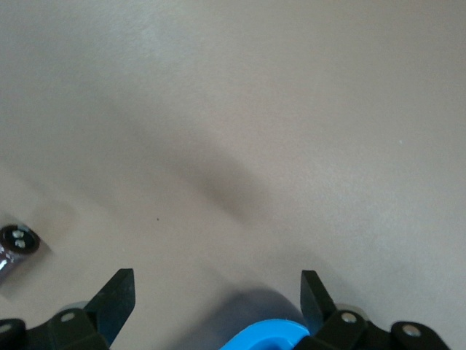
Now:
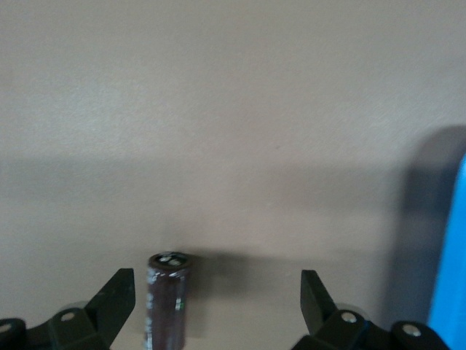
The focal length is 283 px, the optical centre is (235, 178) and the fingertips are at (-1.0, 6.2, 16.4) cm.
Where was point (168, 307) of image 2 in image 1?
out of view
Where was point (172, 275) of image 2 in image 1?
[8, 254]
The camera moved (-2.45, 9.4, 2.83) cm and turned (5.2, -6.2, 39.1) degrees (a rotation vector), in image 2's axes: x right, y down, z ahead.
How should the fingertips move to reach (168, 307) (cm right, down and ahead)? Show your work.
In image 1: out of view, so can't triangulate
Depth ≈ 18.0 cm
Right of the camera = (x − centre x) × depth ÷ focal length = (168 − 235) × 18.0 ÷ 283 = -4.3 cm
Down from the camera = (y − centre y) × depth ÷ focal length = (307 − 178) × 18.0 ÷ 283 = 8.2 cm
Offset = (right, down, depth) − fingertips = (-4.3, 8.2, 18.0) − (-1.0, 6.2, 16.4) = (-3.3, 2.0, 1.6) cm
Would the fingertips close on that exact spot? no
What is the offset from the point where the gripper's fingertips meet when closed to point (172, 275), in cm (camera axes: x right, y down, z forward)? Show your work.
In image 1: (8, 254)
Lens distortion: small
With the camera's turn undone = (8, 254) rotated by (-5.2, 6.2, -39.1) degrees = (145, 391)
Shift in y = 391 − 275 = 116 px
Pixels from centre = 391 − 178 = 213 px
Depth = (focal length × move down − pixels from centre × move ahead) ÷ shift = (283 × 9.4 − 213 × 2.83) ÷ 116 = (2660.2 − 602.79) ÷ 116 = 2057.41 ÷ 116 = 17.7 cm
Right of the camera = (x − centre x) × depth ÷ focal length = (172 − 235) × 17.7 ÷ 283 = -3.9 cm
Down from the camera = (y − centre y) × depth ÷ focal length = (275 − 178) × 17.7 ÷ 283 = 6.1 cm
Offset = (right, down, depth) − fingertips = (-3.9, 6.1, 17.7) − (-1.0, 6.2, 16.4) = (-2.9, -0.1, 1.3) cm
Would the fingertips close on that exact spot? maybe
